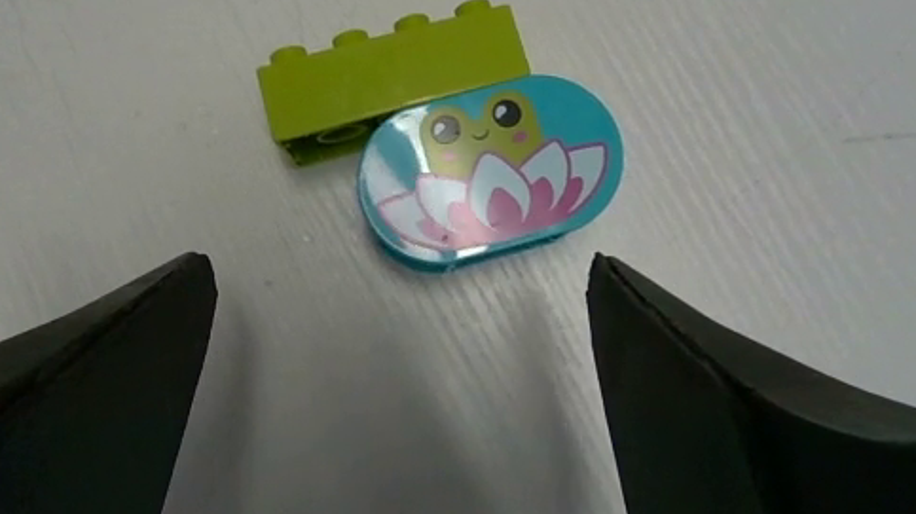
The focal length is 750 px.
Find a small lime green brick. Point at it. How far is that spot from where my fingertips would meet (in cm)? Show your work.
Where the fingertips would meet: pixel (399, 274), depth ≈ 14.9 cm
Small lime green brick: pixel (330, 95), depth ≈ 17.7 cm
Forward = object depth - fingertip depth = 17.7 - 14.9 = 2.8 cm
Right of the fingertips ≈ -1.7 cm
Down from the fingertips ≈ -3.9 cm
Total distance = √(forward² + right² + down²) = √(2.8² + (-1.7)² + (-3.9)²) = 5.1 cm
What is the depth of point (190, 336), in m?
0.140
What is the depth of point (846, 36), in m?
0.214
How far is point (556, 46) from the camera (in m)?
0.213
